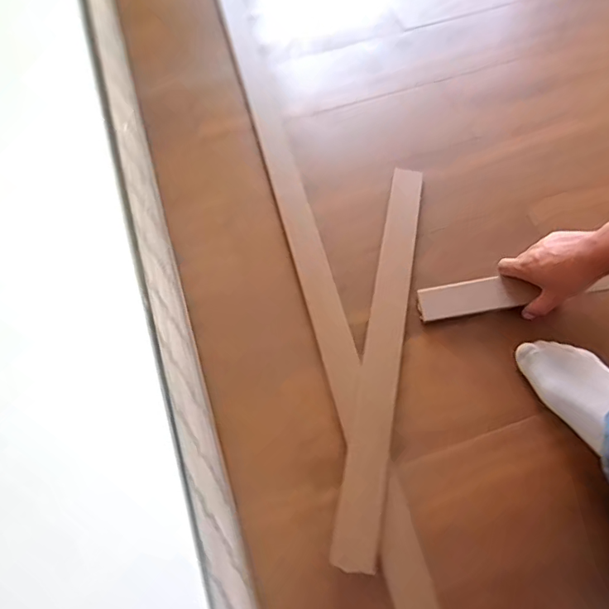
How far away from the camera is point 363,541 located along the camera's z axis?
1.766ft

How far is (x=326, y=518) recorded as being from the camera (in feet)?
1.808

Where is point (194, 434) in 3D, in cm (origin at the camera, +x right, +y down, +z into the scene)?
(-14.1, 16.7, 59.7)

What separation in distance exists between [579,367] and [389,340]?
24.4 centimetres

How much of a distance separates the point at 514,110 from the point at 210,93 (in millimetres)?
545

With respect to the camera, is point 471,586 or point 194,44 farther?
point 194,44

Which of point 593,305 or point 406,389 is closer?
point 406,389

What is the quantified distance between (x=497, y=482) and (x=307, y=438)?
0.236m

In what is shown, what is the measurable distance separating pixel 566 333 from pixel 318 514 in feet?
1.492

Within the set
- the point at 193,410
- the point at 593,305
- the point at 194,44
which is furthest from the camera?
the point at 194,44

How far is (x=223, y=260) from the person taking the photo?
0.697 meters

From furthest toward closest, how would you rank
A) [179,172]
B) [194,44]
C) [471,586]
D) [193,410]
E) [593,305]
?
[194,44]
[179,172]
[593,305]
[193,410]
[471,586]

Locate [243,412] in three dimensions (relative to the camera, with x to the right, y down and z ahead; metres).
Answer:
(-0.080, 0.142, 0.613)

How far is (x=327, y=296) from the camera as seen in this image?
0.681m

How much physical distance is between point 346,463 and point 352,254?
0.304m

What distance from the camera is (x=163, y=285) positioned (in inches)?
26.96

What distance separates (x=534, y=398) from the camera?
0.613 meters

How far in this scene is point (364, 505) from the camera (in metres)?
0.556

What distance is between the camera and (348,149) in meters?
0.780

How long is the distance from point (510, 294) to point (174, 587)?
1.939 feet

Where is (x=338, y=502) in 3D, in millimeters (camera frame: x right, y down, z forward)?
(40, 238, 560)

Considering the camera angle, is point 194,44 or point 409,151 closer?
point 409,151

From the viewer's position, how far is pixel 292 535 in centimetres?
54.1
